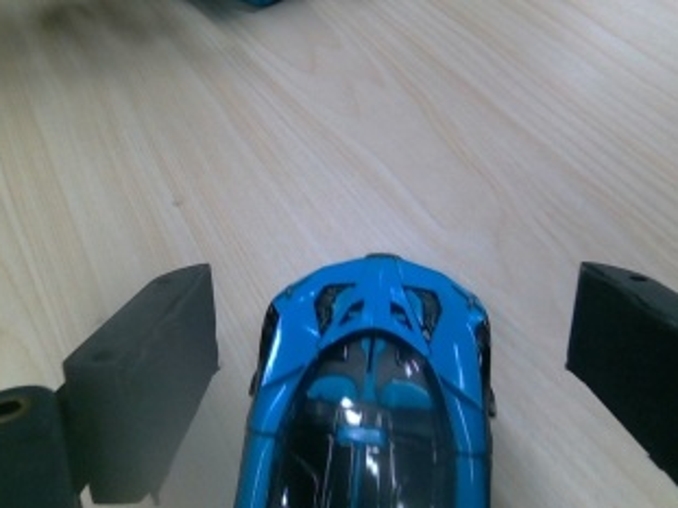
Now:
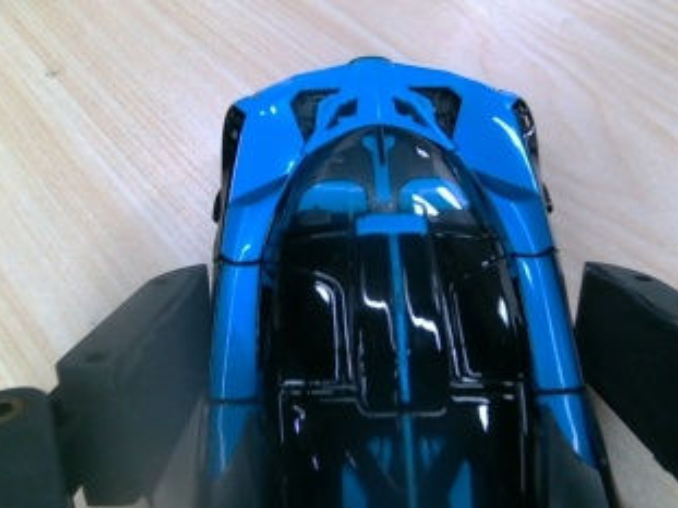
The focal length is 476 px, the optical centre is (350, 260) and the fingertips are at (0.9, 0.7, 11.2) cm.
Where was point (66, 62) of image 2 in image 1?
[187, 194]
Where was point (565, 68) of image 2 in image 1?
[565, 248]
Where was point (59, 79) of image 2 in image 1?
[180, 209]
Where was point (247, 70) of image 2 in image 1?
[314, 221]
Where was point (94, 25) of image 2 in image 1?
[211, 165]
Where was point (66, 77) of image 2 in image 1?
[185, 207]
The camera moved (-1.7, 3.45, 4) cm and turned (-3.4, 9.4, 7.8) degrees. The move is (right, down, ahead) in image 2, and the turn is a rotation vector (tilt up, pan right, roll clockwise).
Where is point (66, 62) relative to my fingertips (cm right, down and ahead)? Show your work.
In image 1: (187, 194)
Lens distortion: small
With the camera's turn undone = (187, 194) rotated by (3.4, -9.4, -7.8) degrees = (81, 189)
Shift in y = 189 - 62 = 127 px
Pixels from centre = 189 - 260 = -71 px
Depth = (focal length × move down - pixels from centre × move ahead) / shift = (476 × 3.45 - (-71) × 4) / 127 = (1642.2 - (-284)) / 127 = 1926.2 / 127 = 15.2 cm
Right of the camera ≈ -9.2 cm
Down from the camera ≈ -6.4 cm
Offset = (right, down, depth) - fingertips = (-9.2, -6.4, 15.2) - (0.9, 0.7, 11.2) = (-10.1, -7.1, 4.0) cm
Between the fingers? no
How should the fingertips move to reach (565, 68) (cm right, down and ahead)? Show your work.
In image 1: (565, 248)
Lens distortion: small
With the camera's turn undone = (565, 248) rotated by (3.4, -9.4, -7.8) degrees = (472, 199)
Shift in y = 199 - 68 = 131 px
Pixels from centre = 199 - 260 = -61 px
Depth = (focal length × move down - pixels from centre × move ahead) / shift = (476 × 3.45 - (-61) × 4) / 131 = (1642.2 - (-244)) / 131 = 1886.2 / 131 = 14.4 cm
Right of the camera = (x - centre x) × depth / focal length = (565 - 350) × 14.4 / 476 = 6.5 cm
Down from the camera = (y - centre y) × depth / focal length = (68 - 260) × 14.4 / 476 = -5.8 cm
Offset = (right, down, depth) - fingertips = (6.5, -5.8, 14.4) - (0.9, 0.7, 11.2) = (5.6, -6.5, 3.2) cm
Between the fingers? no
